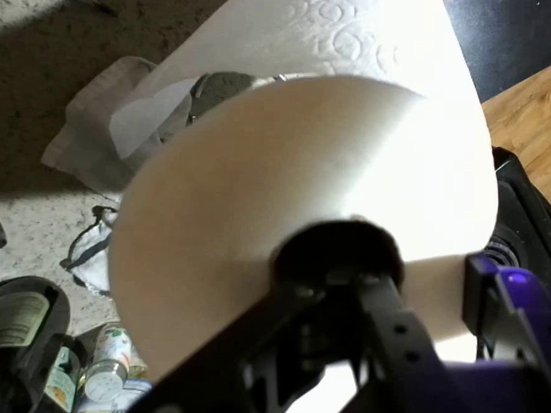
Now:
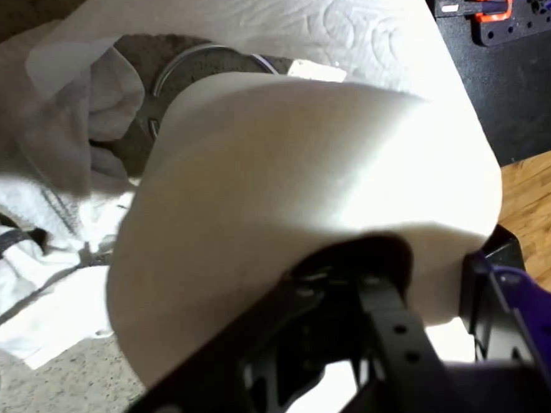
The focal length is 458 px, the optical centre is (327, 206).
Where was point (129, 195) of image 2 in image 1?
hidden
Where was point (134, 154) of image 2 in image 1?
hidden
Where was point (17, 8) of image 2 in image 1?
[94, 55]
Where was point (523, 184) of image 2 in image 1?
out of view
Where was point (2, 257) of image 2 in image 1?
hidden
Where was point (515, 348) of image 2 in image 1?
on the gripper
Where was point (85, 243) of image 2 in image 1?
hidden
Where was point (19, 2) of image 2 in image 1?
[94, 51]
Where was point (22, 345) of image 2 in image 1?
hidden
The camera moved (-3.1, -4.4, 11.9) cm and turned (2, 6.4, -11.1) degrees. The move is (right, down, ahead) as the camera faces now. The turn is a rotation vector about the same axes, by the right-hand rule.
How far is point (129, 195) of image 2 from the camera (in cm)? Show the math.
In image 1: hidden, so can't triangulate
Estimated depth ≈ 39.9 cm
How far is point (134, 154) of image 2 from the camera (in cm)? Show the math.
In image 1: hidden, so can't triangulate
Estimated depth ≈ 42.4 cm
